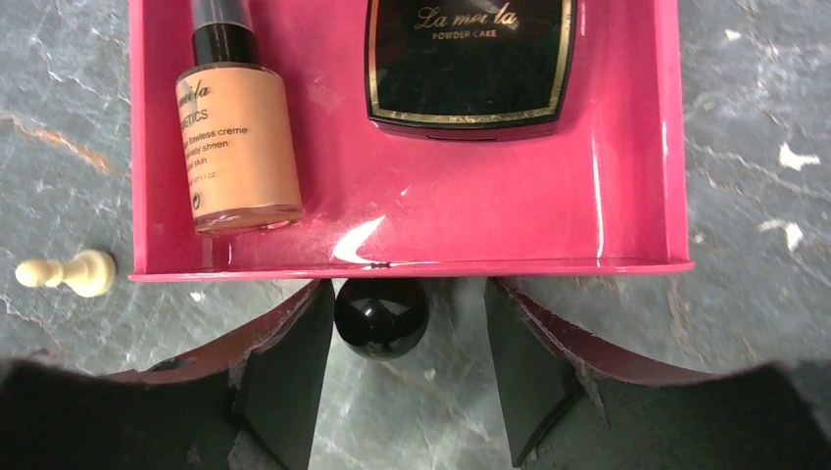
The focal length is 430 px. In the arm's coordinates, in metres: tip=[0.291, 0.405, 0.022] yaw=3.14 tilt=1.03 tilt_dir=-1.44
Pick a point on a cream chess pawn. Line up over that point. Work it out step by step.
Cream chess pawn: at (66, 274)
Where the gripper would land: (408, 283)
Offset right in the image ≈ -0.150 m
Offset up in the image ≈ 0.005 m
Image right, in the arm's axes = (cos(yaw), sin(yaw)) = (cos(3.14), sin(3.14)) = (-1.000, 0.002)
Image up, in the arm's axes = (-sin(yaw), cos(yaw)) = (-0.002, -1.000)
Move = offset right * image right + offset up * image up = -0.150 * (-1.000, 0.002) + 0.005 * (-0.002, -1.000) = (0.150, -0.005) m
Goal = tip + move = (0.291, 0.405) + (0.150, -0.005) = (0.441, 0.400) m
Length of the move = sqrt(0.150^2 + (-0.005)^2) = 0.150 m
Lined up before moving (within 0.02 m)? 0.150 >= 0.02, so no
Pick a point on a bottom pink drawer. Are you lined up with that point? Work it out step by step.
Bottom pink drawer: at (440, 195)
Where the gripper would land: (408, 283)
Offset right in the image ≈ 0.011 m
Offset up in the image ≈ 0.032 m
Image right, in the arm's axes = (cos(yaw), sin(yaw)) = (cos(3.14), sin(3.14)) = (-1.000, 0.002)
Image up, in the arm's axes = (-sin(yaw), cos(yaw)) = (-0.002, -1.000)
Move = offset right * image right + offset up * image up = 0.011 * (-1.000, 0.002) + 0.032 * (-0.002, -1.000) = (-0.011, -0.032) m
Goal = tip + move = (0.291, 0.405) + (-0.011, -0.032) = (0.280, 0.373) m
Length of the move = sqrt((-0.011)^2 + (-0.032)^2) = 0.034 m
Lined up (within 0.02 m)? 0.034 >= 0.02, so no
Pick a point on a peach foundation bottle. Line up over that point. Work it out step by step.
Peach foundation bottle: at (240, 147)
Where the gripper would land: (408, 283)
Offset right in the image ≈ -0.048 m
Offset up in the image ≈ 0.043 m
Image right, in the arm's axes = (cos(yaw), sin(yaw)) = (cos(3.14), sin(3.14)) = (-1.000, 0.002)
Image up, in the arm's axes = (-sin(yaw), cos(yaw)) = (-0.002, -1.000)
Move = offset right * image right + offset up * image up = -0.048 * (-1.000, 0.002) + 0.043 * (-0.002, -1.000) = (0.048, -0.043) m
Goal = tip + move = (0.291, 0.405) + (0.048, -0.043) = (0.339, 0.362) m
Length of the move = sqrt(0.048^2 + (-0.043)^2) = 0.064 m
Lined up before moving (within 0.02 m)? 0.064 >= 0.02, so no
